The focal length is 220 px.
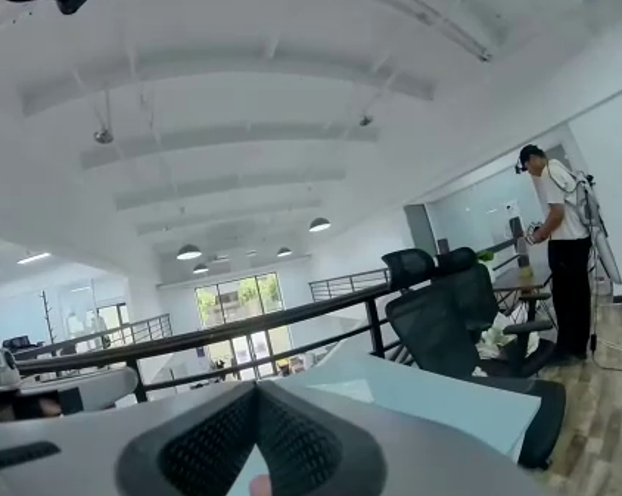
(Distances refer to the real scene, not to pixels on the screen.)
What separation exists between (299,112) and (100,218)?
4189 millimetres

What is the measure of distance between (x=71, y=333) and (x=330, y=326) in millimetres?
8151

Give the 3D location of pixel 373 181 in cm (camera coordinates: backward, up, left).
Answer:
(-529.1, 156.3, -150.4)

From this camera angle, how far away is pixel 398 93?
10.237ft

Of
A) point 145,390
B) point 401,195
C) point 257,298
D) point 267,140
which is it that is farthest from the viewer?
point 257,298

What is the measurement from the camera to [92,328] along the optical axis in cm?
335.8

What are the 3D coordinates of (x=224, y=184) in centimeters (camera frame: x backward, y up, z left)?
(-452.3, 142.4, 182.6)

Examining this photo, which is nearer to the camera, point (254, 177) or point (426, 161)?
point (426, 161)

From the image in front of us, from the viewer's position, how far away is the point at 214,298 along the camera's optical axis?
21.704 ft

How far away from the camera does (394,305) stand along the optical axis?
0.980m

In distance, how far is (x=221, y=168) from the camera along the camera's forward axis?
4.121 metres

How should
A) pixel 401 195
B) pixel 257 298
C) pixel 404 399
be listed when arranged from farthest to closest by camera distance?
pixel 257 298, pixel 401 195, pixel 404 399

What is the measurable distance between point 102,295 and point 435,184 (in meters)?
7.534

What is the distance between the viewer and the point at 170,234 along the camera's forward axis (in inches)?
216.79

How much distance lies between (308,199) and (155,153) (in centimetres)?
449.9

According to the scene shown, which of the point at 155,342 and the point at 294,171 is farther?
the point at 294,171

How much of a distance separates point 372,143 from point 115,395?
5564 millimetres

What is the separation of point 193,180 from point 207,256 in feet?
10.285

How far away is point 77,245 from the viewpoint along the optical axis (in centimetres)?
226.4

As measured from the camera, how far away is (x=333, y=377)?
2.757ft

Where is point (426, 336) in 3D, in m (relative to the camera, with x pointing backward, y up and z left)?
(-0.928, -0.377, -0.530)

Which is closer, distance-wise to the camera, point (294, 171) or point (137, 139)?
point (137, 139)

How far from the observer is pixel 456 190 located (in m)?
5.043
